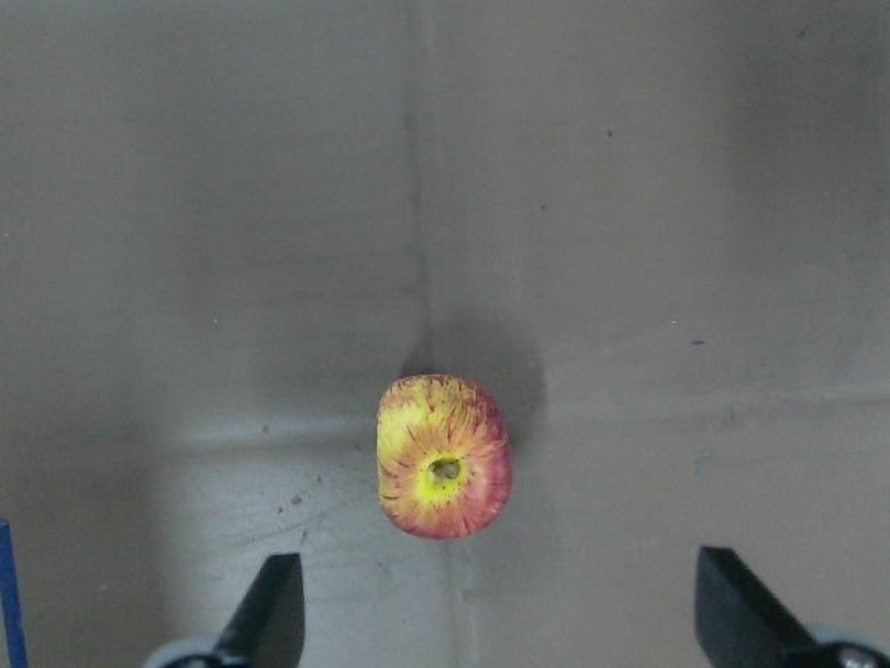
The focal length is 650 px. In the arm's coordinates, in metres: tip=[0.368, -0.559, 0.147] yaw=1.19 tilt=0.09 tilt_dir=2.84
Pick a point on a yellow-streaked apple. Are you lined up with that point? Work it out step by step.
Yellow-streaked apple: at (442, 446)
Going straight down, the gripper lands at: (482, 476)
Offset right in the picture ≈ -0.015 m
Offset up in the picture ≈ 0.013 m
Picture right, in the arm's axes = (cos(yaw), sin(yaw)) = (cos(1.19), sin(1.19)) = (0.372, 0.928)
Picture up, in the arm's axes = (-sin(yaw), cos(yaw)) = (-0.928, 0.372)
Move = offset right × picture right + offset up × picture up = -0.015 × (0.372, 0.928) + 0.013 × (-0.928, 0.372) = (-0.018, -0.009) m
Target = tip + move = (0.368, -0.559) + (-0.018, -0.009) = (0.350, -0.568) m
Length of the move = √((-0.018)² + (-0.009)²) = 0.02012 m
Lined up (within 0.02 m)? 0.02012 ≥ 0.02, so no
